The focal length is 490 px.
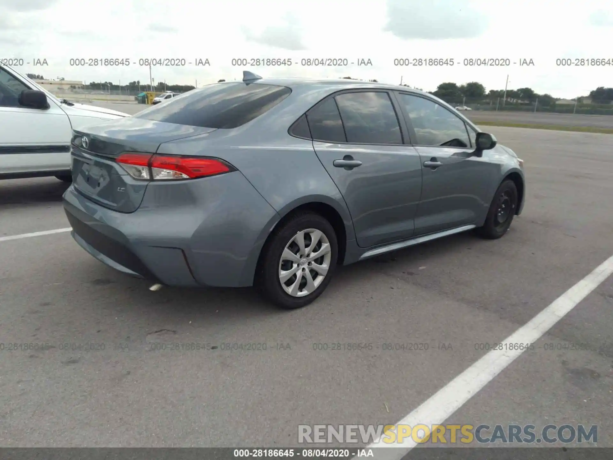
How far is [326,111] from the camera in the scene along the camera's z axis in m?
3.64

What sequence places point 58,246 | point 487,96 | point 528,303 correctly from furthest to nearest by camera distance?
point 487,96
point 58,246
point 528,303

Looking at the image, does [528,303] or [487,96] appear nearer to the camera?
[528,303]

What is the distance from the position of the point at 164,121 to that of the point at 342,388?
2183 millimetres

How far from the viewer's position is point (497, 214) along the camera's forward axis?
5.41 metres

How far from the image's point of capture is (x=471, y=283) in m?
4.24

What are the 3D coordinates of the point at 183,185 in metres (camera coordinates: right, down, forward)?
(-0.73, -0.26, 2.92)

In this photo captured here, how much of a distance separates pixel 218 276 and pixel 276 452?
1.21 meters

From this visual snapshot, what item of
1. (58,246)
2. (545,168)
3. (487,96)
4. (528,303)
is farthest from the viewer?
(487,96)

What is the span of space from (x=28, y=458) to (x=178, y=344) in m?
1.06

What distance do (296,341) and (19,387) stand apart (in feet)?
5.11

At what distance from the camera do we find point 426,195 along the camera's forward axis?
14.1 ft

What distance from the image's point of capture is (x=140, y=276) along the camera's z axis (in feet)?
10.2

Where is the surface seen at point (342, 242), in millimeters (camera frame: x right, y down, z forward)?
(273, 99, 3787)

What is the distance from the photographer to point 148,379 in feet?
8.88

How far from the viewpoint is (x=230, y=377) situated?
2.76 meters

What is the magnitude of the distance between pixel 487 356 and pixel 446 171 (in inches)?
75.4

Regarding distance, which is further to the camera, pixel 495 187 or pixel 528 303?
pixel 495 187

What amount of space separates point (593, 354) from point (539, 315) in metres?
0.54

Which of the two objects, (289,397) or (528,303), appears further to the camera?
(528,303)

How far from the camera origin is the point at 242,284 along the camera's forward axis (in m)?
3.26

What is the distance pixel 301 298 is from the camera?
3562 mm

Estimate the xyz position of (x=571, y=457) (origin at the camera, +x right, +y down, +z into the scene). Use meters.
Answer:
(1.24, 1.06, 2.30)
